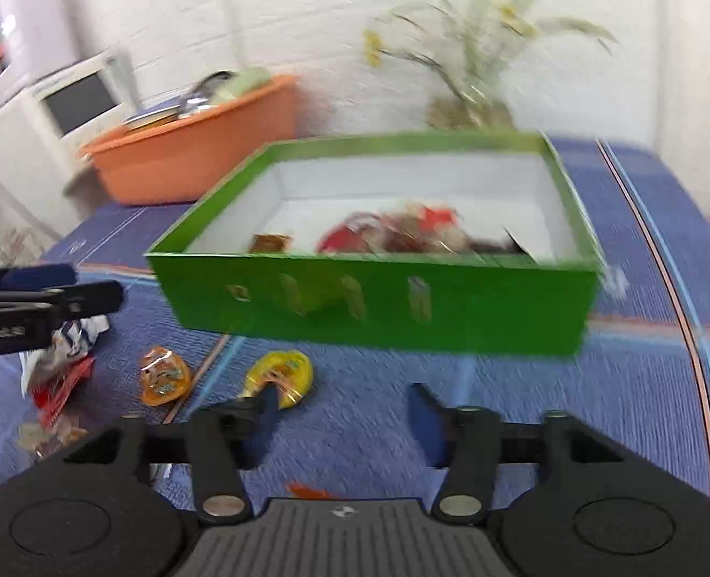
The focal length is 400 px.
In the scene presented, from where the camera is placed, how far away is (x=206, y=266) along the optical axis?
23.4cm

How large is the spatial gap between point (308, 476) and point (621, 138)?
589 millimetres

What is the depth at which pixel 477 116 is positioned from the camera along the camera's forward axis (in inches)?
16.53

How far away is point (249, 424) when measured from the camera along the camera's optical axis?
90 mm

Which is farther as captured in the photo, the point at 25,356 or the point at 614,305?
the point at 25,356

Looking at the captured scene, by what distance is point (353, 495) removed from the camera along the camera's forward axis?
172 millimetres

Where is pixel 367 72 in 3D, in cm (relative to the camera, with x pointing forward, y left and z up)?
(54.6, -2.1, 32.6)

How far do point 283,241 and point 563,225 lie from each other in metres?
0.21

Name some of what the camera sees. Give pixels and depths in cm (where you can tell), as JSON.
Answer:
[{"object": "yellow packet", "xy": [283, 374]}, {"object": "orange packet", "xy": [164, 374], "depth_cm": 23.3}]

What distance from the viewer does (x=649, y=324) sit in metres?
0.21

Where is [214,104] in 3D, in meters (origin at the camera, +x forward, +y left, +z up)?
(0.412, 0.162, 0.214)

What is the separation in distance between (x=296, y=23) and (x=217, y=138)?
264mm

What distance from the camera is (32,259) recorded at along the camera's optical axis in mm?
642

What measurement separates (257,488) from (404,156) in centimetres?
31.0

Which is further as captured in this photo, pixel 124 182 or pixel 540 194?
pixel 124 182

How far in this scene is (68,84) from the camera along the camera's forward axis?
0.56 m

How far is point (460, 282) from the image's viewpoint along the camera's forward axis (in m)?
0.19

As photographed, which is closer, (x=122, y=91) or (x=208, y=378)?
(x=208, y=378)
